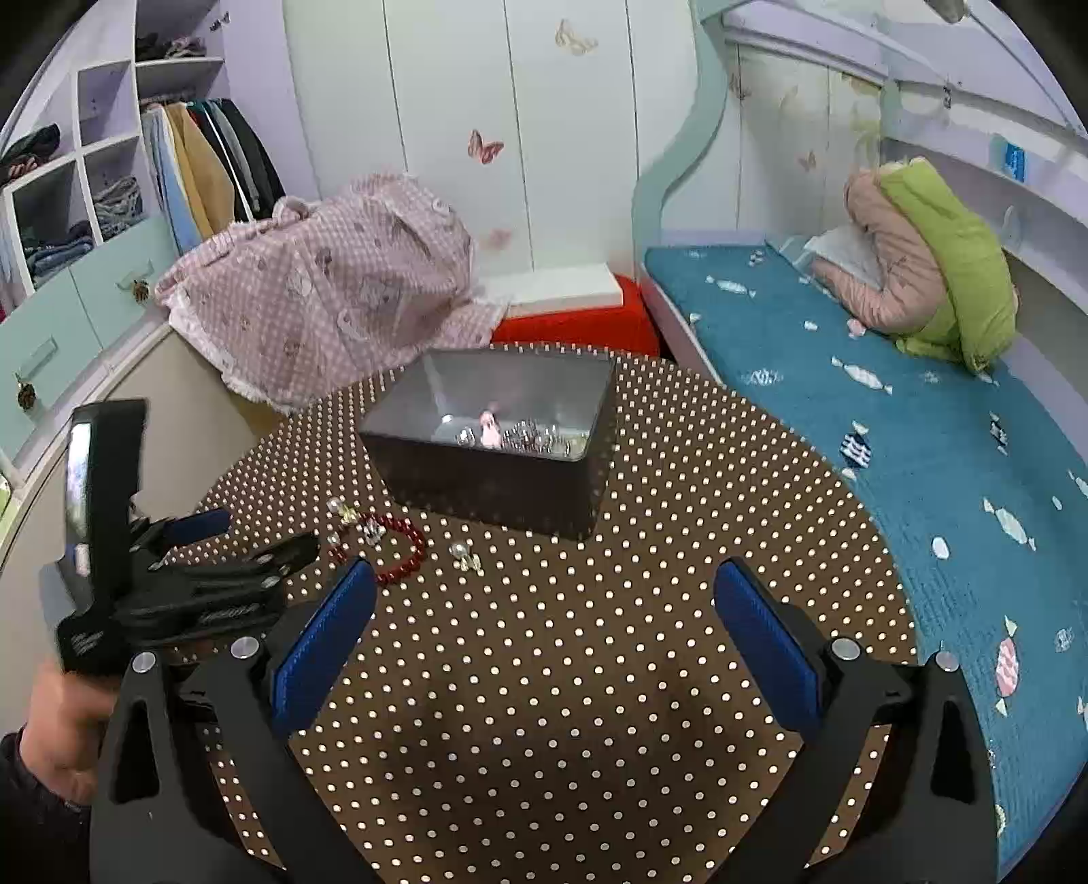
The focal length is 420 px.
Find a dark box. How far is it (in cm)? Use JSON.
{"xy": [443, 394], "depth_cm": 32.1}
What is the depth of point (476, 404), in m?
0.320
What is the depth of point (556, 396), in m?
0.291
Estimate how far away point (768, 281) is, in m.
1.127
